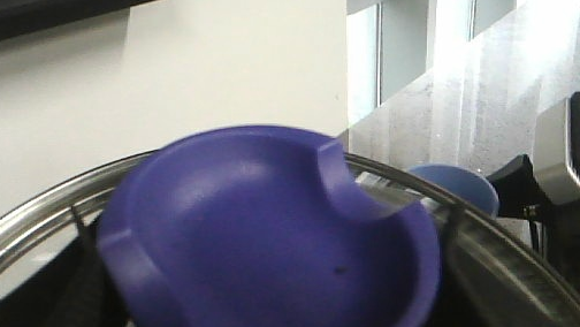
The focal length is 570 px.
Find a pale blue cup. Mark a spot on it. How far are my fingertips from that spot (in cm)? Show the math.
Where the fingertips would meet: at (266, 247), depth: about 11.6 cm
Pale blue cup: at (468, 184), depth: about 42.9 cm
Ahead = object depth - fingertip depth = 42.9 - 11.6 = 31.3 cm
Right of the fingertips: about 15.1 cm
Down from the fingertips: about 4.1 cm
Distance = sqrt(ahead^2 + right^2 + down^2) = sqrt(31.3^2 + 15.1^2 + 4.1^2) = 35.0 cm
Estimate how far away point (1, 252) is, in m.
0.173
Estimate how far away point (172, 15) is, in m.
0.573
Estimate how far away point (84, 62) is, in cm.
49.6
